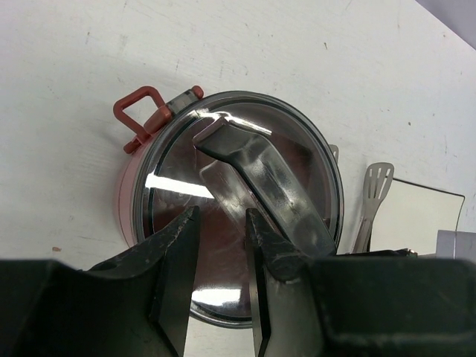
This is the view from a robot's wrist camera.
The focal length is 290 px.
> What's the left-right separation from the fingertips to the handle at (233, 145)?
0.6 centimeters to the right.
> How far does the hand need to go straight ahead to be even with the handle at (233, 145)?
(A) 3.9 centimeters
(B) 7.5 centimeters
(A)
